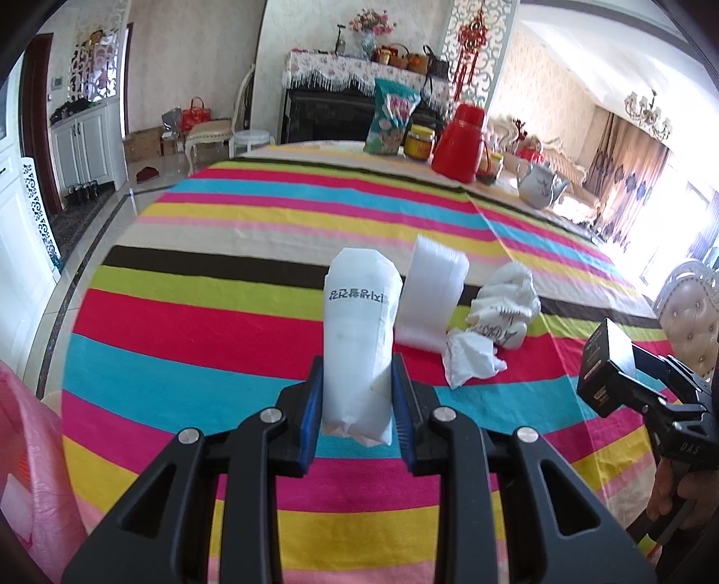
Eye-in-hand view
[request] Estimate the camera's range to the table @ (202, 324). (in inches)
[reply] 9.3 inches
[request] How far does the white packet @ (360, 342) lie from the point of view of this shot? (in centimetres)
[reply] 11.8 centimetres
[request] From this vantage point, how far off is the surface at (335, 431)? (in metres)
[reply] 0.108 metres
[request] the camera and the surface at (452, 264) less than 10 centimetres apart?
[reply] no
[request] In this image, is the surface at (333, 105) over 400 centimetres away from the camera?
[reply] no
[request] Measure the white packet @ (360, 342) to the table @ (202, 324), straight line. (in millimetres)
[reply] 192 millimetres
